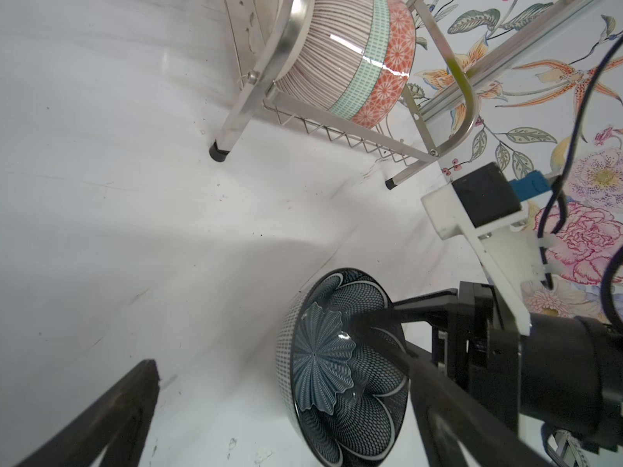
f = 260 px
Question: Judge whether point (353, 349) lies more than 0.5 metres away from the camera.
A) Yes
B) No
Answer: B

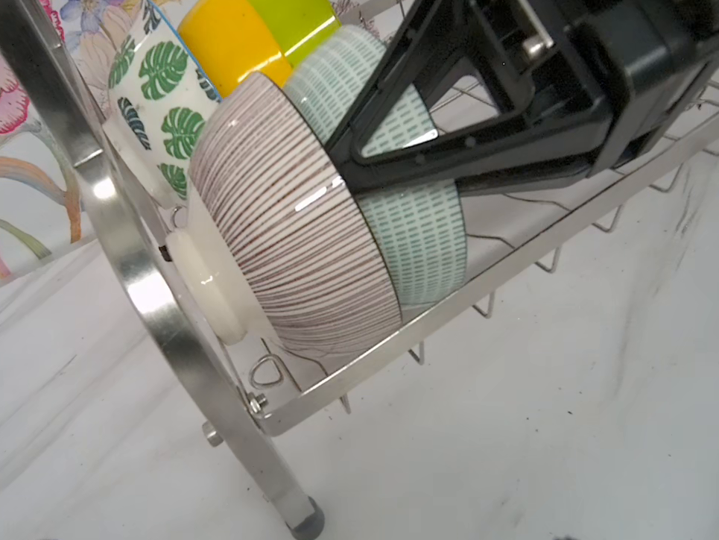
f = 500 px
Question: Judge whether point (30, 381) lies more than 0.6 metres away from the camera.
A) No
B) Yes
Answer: A

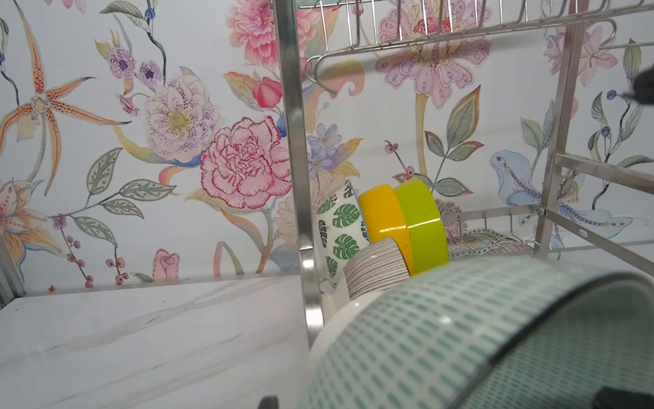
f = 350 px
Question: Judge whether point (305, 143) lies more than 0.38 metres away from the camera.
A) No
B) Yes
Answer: A

